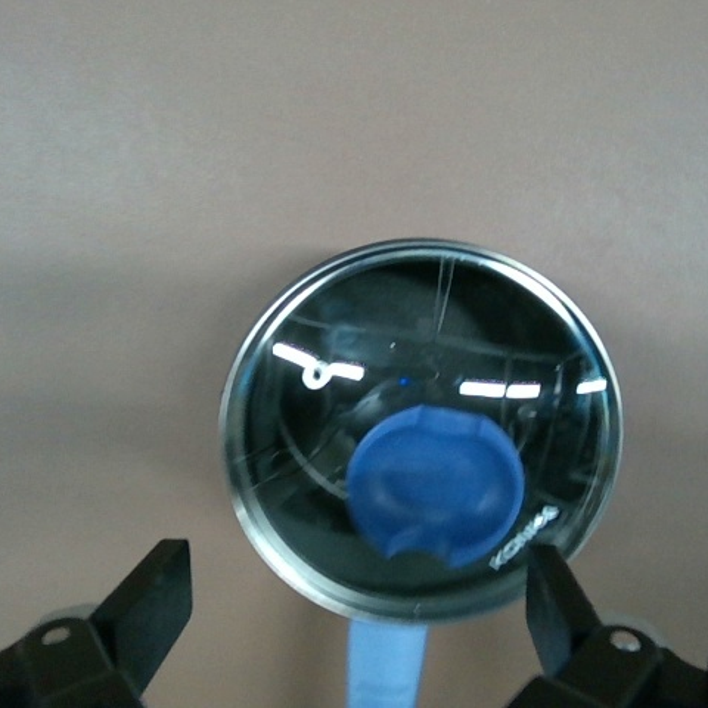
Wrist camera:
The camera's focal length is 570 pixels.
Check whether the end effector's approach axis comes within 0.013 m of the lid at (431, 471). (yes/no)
No.
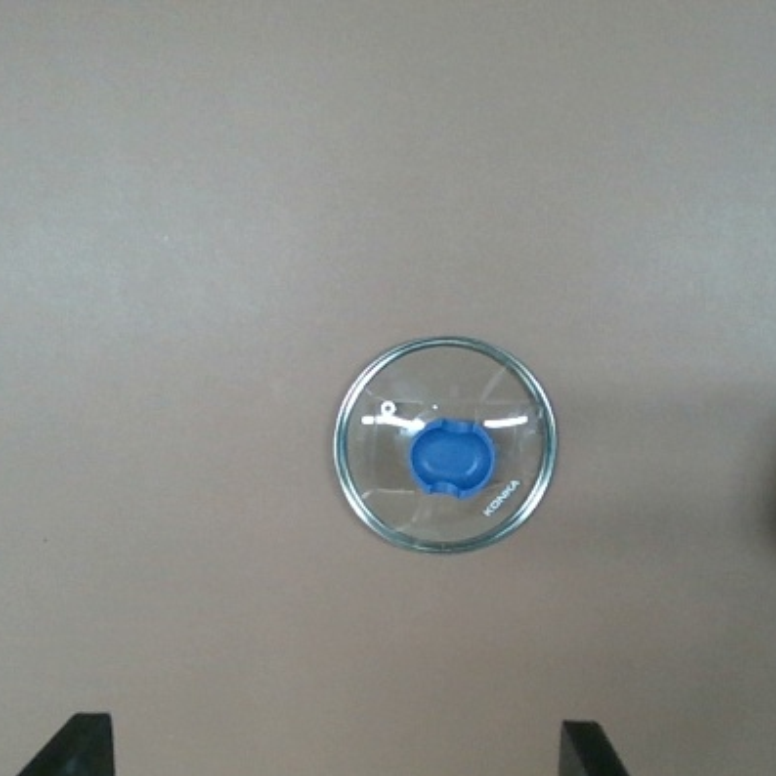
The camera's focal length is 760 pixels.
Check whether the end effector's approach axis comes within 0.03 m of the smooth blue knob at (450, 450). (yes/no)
No.
